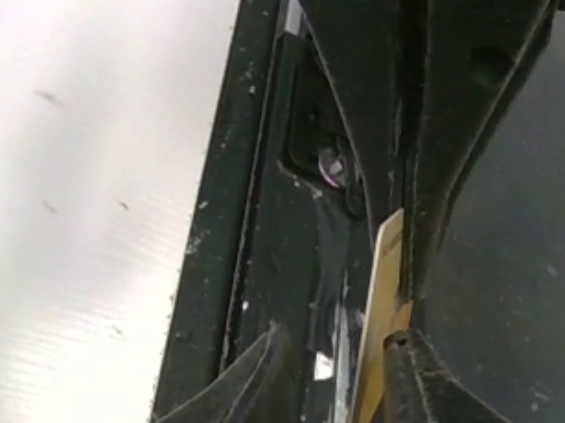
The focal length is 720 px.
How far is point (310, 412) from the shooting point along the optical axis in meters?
0.38

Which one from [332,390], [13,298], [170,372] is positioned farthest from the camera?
[332,390]

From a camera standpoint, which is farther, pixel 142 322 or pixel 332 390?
pixel 332 390

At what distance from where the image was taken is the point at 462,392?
10.0 cm

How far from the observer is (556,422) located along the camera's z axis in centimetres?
46.2

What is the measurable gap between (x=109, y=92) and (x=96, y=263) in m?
0.10

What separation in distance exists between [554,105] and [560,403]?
0.29 m

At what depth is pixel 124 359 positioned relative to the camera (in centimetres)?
34.1

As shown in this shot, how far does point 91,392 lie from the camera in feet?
1.07

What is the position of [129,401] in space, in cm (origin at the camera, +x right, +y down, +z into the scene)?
(-6.9, 8.7, 33.3)

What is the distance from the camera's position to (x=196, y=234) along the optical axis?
15.46 inches

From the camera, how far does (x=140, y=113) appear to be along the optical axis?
1.339 ft

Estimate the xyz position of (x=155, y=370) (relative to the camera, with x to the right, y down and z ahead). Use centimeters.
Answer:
(-5.9, 7.6, 34.6)

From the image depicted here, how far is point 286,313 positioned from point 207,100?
13.5 cm

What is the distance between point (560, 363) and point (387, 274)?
0.38 metres

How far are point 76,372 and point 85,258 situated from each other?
0.06 meters

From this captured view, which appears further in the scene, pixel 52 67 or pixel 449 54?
pixel 52 67

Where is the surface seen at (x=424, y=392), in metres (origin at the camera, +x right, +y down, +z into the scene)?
(0.020, 0.026, 0.099)

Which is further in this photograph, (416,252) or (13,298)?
(13,298)

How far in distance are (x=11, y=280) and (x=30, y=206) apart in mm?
38

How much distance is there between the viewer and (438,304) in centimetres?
45.6

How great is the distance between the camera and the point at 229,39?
18.42 inches

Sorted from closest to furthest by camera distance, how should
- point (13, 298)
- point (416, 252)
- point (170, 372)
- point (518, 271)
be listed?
1. point (416, 252)
2. point (13, 298)
3. point (170, 372)
4. point (518, 271)
